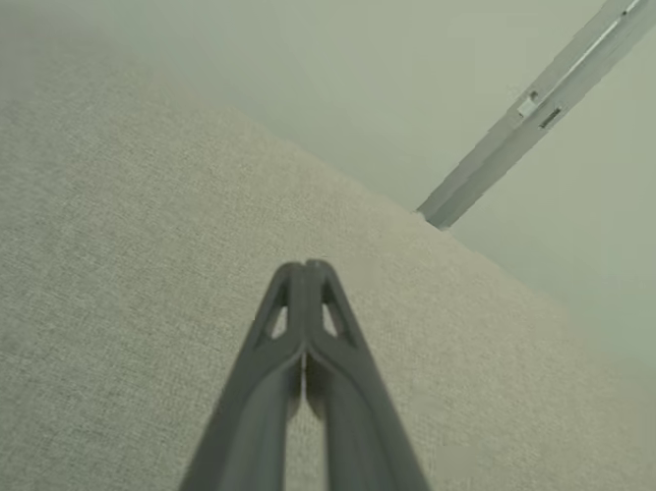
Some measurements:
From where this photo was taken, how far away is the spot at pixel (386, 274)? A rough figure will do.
Maybe 15 in.
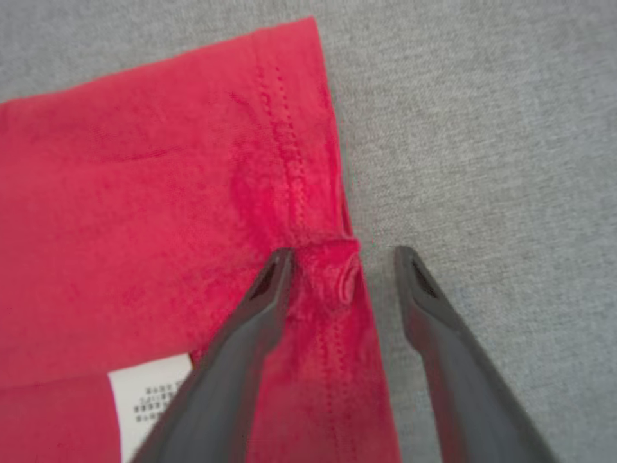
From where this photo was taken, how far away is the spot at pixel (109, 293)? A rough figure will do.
Maybe 4 in.
